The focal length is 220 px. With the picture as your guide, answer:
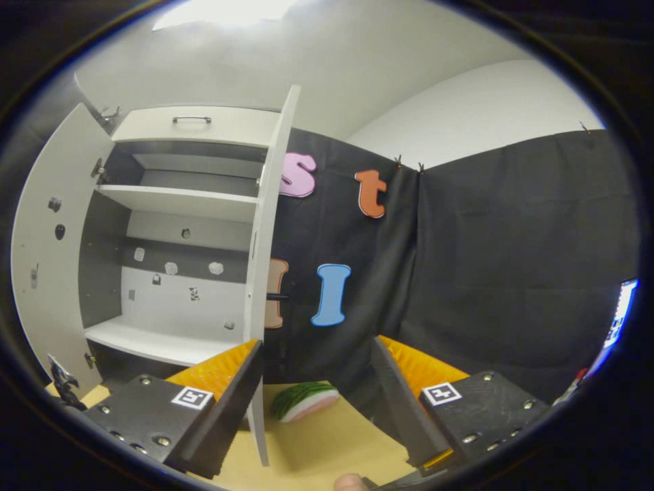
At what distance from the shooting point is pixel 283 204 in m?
0.858

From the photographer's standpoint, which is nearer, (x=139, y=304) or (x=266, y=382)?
(x=139, y=304)

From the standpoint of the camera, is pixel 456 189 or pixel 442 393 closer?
pixel 442 393

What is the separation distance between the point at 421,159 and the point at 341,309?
1.288 metres

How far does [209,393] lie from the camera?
0.213ft

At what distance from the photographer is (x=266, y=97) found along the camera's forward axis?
1.568 m

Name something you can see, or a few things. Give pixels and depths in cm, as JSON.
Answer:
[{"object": "handle", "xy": [191, 118], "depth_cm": 41.5}]

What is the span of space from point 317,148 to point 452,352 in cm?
125.6

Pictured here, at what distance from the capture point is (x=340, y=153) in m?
1.038

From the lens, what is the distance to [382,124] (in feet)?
6.351

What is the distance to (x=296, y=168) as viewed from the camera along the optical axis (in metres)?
0.911

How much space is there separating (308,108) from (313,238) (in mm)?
2108

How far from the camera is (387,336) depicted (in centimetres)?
101.1

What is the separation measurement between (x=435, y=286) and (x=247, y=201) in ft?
2.981

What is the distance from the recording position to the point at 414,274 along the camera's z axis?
106.1cm

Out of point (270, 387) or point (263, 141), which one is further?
point (270, 387)

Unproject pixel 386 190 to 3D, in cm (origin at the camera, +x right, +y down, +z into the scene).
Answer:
(32.0, -33.2, 110.3)

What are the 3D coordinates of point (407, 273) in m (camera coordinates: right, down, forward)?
(0.417, 0.159, 1.062)
